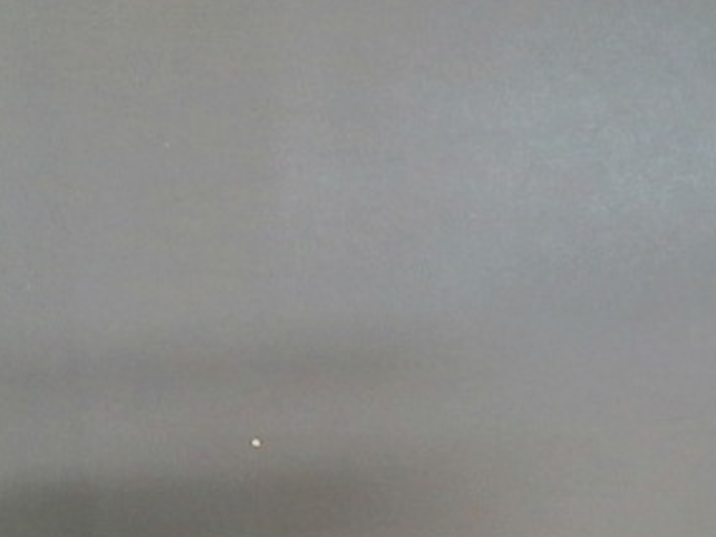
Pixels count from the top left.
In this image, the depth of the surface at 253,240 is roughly 0.605 metres.
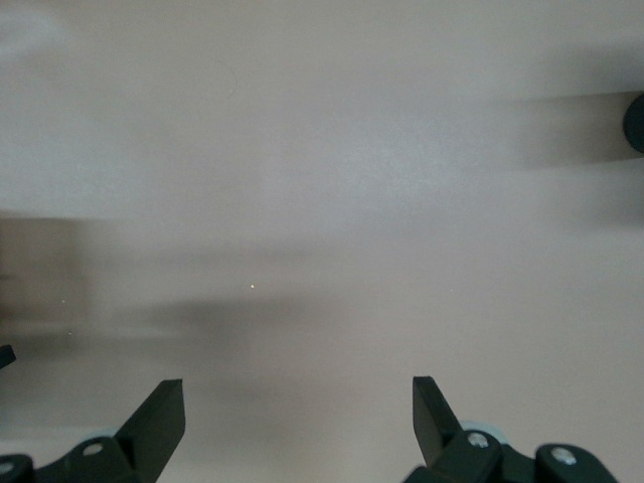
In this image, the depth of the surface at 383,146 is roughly 0.579 metres.
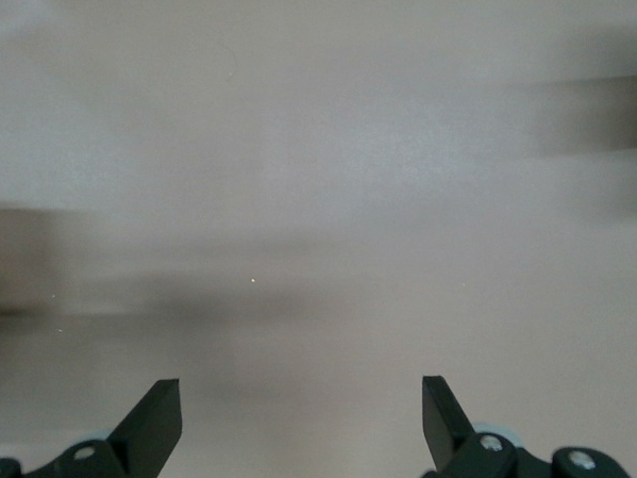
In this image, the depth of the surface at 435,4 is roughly 0.552 metres.
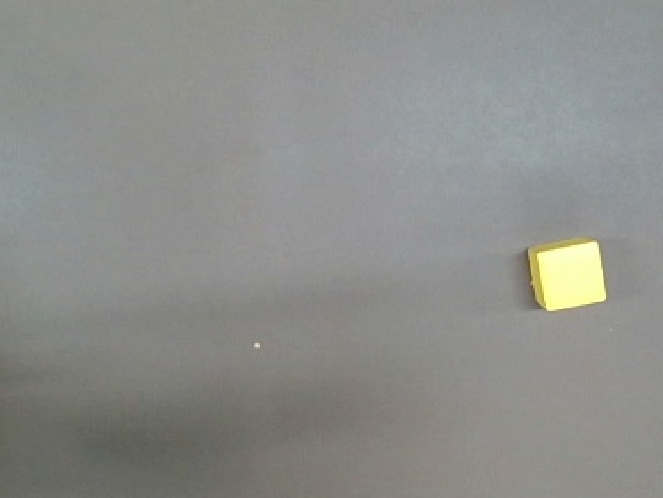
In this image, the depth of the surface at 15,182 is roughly 0.623 metres.
